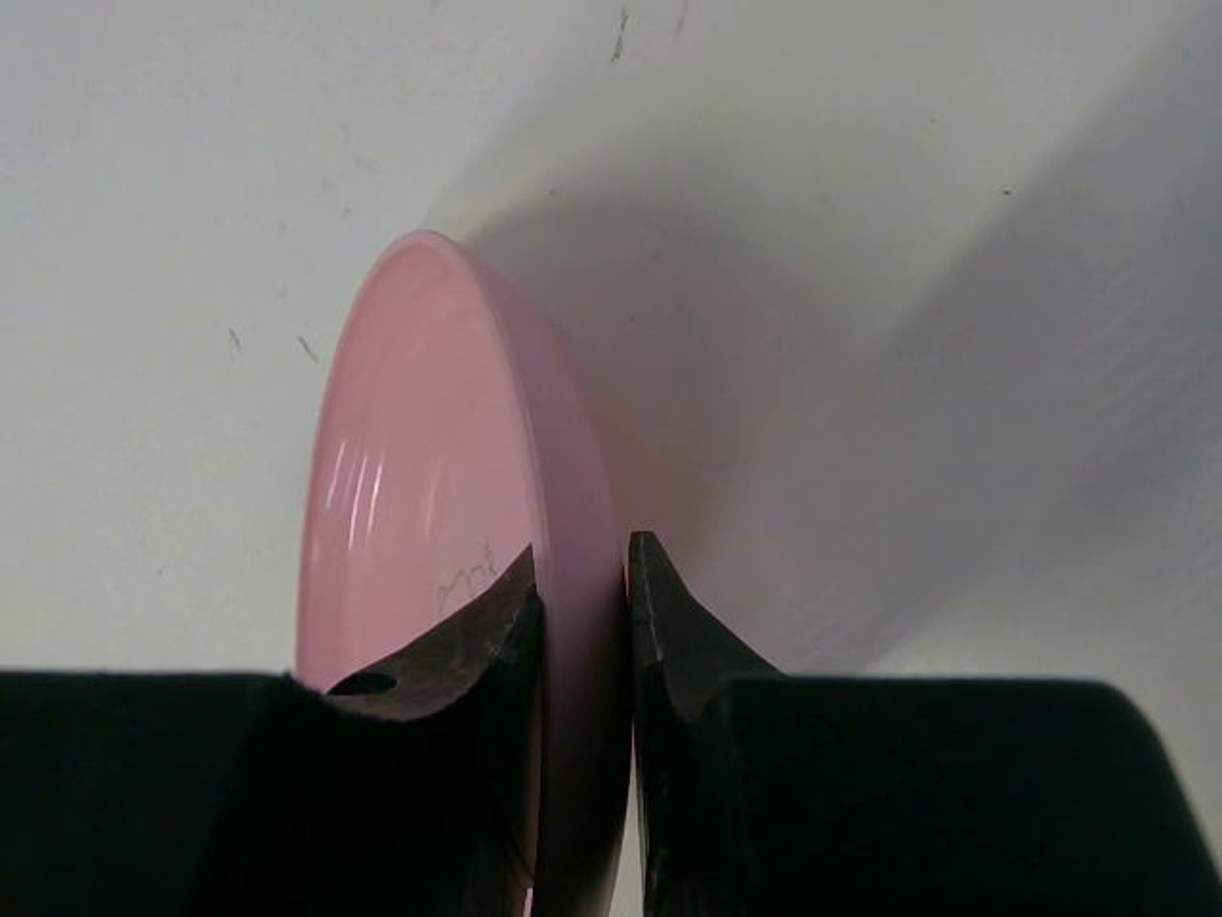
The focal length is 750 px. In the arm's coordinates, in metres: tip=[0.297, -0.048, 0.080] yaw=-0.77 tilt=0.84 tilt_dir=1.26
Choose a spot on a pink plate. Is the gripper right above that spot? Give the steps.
Pink plate: pixel (455, 447)
Going straight down, the gripper lands at: (717, 491)
Error right in the picture: about -0.080 m
Error up in the picture: about 0.009 m
Picture right, in the arm's axes = (cos(yaw), sin(yaw)) = (cos(-0.77), sin(-0.77)) = (0.718, -0.696)
Picture up, in the arm's axes = (-sin(yaw), cos(yaw)) = (0.696, 0.718)
Move = error right * picture right + error up * picture up = -0.080 * (0.718, -0.696) + 0.009 * (0.696, 0.718) = (-0.051, 0.062) m
Goal = tip + move = (0.297, -0.048) + (-0.051, 0.062) = (0.246, 0.014) m
Distance to move = sqrt((-0.051)^2 + 0.062^2) = 0.080 m
Lined up (within 0.02 m)? 0.080 >= 0.02, so no
